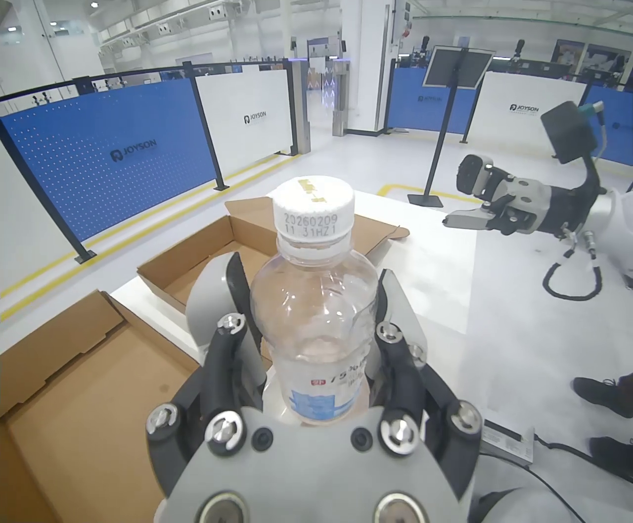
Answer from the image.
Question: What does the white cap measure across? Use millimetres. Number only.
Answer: 30

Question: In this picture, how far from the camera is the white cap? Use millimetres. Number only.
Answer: 84

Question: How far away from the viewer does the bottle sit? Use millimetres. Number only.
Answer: 102

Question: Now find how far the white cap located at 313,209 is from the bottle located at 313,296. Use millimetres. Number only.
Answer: 38

